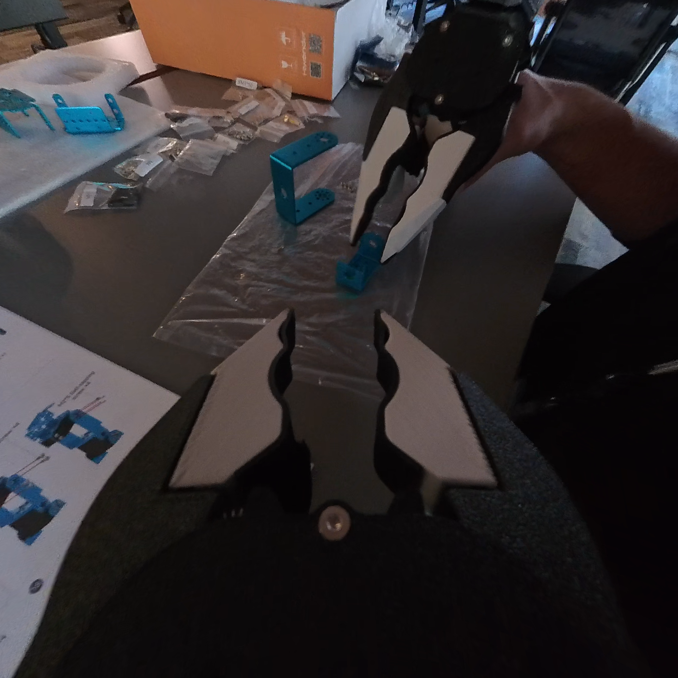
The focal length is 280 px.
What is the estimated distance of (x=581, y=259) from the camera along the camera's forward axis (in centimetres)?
138.6

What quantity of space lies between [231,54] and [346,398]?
0.50 meters

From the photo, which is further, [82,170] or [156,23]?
[156,23]

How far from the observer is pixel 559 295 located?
0.38 metres

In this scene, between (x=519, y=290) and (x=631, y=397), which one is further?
(x=519, y=290)

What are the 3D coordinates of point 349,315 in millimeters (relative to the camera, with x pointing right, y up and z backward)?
(8, 18, -224)

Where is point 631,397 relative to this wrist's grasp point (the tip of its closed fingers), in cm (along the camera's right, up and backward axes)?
(18.2, -5.1, -2.4)

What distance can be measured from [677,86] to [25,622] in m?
5.13

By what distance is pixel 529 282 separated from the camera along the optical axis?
258 mm

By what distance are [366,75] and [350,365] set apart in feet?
1.57

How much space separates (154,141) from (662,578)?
53.9 cm

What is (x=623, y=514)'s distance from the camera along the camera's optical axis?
0.16 m

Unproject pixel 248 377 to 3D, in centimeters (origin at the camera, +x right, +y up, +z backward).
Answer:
(-2.9, -1.2, -9.1)

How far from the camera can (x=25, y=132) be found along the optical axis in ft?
1.01

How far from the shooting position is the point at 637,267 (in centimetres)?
22.0

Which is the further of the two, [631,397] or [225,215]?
[225,215]

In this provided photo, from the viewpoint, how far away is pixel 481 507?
0.189ft

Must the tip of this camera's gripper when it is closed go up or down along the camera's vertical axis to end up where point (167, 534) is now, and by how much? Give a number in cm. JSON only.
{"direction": "down", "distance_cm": 5.1}

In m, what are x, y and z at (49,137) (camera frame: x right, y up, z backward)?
(-0.313, 0.218, -0.308)

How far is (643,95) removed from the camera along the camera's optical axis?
2.63 meters

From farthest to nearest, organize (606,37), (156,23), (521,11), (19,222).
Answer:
(606,37), (156,23), (19,222), (521,11)

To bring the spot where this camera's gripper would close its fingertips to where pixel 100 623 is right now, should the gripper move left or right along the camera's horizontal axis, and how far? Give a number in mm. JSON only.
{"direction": "left", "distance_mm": 34}

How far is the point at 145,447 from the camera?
0.07 metres

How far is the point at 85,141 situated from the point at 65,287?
20.8 centimetres

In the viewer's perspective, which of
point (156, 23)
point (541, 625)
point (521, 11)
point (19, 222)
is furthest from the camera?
point (156, 23)

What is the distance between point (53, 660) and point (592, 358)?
293mm

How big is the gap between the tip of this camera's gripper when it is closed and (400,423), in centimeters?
8.7
